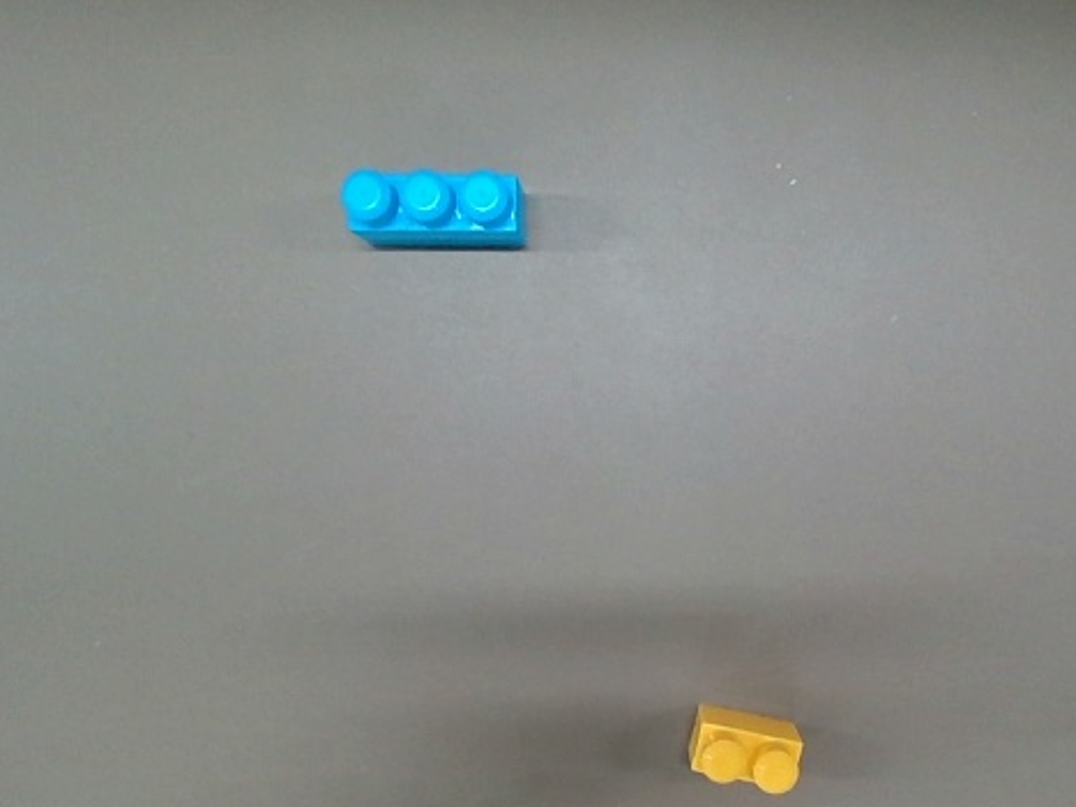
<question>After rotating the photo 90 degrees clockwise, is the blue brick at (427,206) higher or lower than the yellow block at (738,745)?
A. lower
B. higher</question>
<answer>B</answer>
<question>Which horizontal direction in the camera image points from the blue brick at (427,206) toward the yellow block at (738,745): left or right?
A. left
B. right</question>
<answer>B</answer>
